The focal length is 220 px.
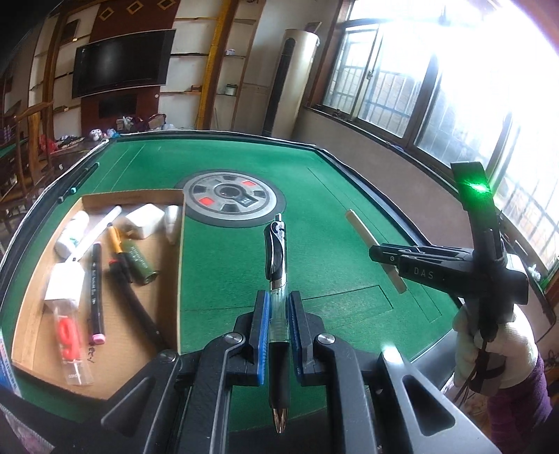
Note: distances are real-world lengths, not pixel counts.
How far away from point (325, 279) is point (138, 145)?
0.69 meters

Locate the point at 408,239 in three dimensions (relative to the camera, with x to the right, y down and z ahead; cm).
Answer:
(32.4, -0.6, 45.4)

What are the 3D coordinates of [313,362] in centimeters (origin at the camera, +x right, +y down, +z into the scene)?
(1.4, 4.5, 7.0)

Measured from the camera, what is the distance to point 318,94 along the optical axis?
1.91m

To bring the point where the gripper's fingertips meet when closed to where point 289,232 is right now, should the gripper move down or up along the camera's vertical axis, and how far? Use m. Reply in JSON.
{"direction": "up", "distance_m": 0.050}

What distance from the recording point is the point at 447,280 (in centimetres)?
11.6

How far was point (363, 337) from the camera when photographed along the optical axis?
235 mm

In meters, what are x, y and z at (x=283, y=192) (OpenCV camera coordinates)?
(0.016, -0.111, 0.473)

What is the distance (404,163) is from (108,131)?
9.304 feet

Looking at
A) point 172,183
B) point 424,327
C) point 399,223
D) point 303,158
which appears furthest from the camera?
point 303,158

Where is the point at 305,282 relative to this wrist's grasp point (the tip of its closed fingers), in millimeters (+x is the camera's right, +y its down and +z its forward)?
(40, 21, 156)

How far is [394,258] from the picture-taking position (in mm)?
193

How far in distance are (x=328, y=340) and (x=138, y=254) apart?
0.25 meters

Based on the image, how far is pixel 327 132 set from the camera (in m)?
1.78

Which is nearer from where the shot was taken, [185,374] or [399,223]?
[185,374]

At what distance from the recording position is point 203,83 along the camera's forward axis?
1784mm

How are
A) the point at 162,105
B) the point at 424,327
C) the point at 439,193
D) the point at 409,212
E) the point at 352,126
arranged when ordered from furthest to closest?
1. the point at 162,105
2. the point at 352,126
3. the point at 409,212
4. the point at 439,193
5. the point at 424,327

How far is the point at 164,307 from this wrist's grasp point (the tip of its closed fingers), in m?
0.15

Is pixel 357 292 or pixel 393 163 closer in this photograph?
pixel 357 292

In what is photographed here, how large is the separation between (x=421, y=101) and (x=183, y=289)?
63.18 inches

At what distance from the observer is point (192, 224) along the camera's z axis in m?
0.32

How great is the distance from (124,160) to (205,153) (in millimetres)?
241

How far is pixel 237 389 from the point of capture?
16.2cm

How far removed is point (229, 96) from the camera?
1939 millimetres

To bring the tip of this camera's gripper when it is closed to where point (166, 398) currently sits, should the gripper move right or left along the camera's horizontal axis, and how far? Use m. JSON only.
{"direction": "left", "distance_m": 0.034}

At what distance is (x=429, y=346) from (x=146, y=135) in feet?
3.17

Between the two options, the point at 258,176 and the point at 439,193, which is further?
the point at 439,193
